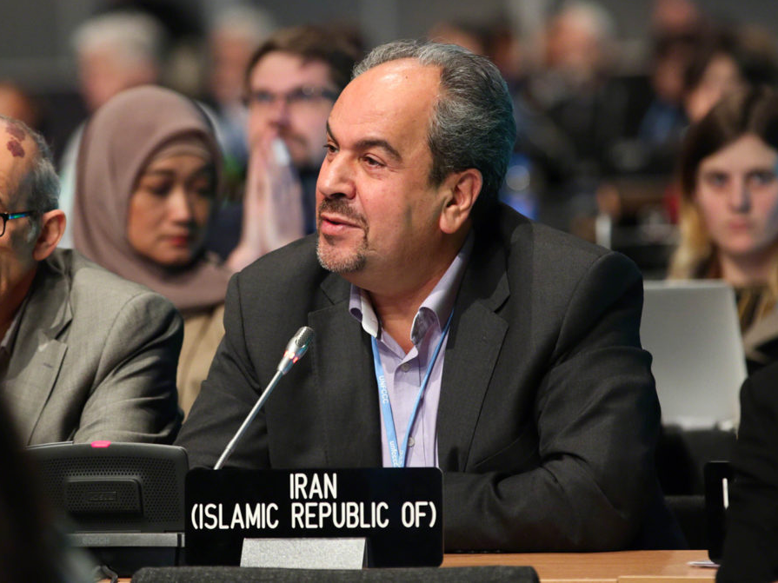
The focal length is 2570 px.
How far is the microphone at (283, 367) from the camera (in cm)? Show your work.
Edge pixels: (308, 326), (221, 468)
True span across the view ≈ 28.2 cm
Span in the image = √((308 − 221)² + (468 − 326)²) = 167 px
Depth = focal length × true span ÷ span in the image = 2570 × 28.2 ÷ 167 = 434.0 cm
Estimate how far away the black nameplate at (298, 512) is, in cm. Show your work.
Edge pixels: (184, 517), (442, 517)
True span across the view ≈ 36.4 cm
Span in the image = 442 − 184 = 258 px
Depth = focal length × true span ÷ span in the image = 2570 × 36.4 ÷ 258 = 362.6 cm
